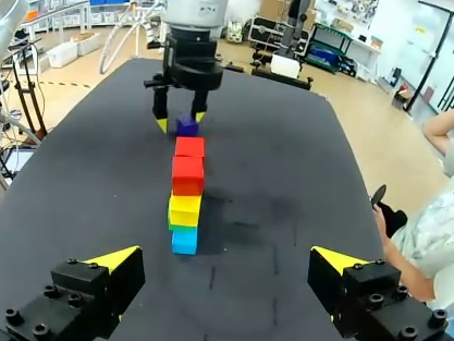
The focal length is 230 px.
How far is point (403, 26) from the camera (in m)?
2.575
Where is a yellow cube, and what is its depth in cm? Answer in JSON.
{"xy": [185, 207], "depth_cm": 22.7}
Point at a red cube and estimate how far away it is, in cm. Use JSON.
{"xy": [187, 169], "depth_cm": 22.2}
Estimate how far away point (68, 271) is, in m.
0.061
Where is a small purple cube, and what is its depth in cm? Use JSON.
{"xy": [187, 128], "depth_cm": 41.6}
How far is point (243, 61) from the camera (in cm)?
269.7
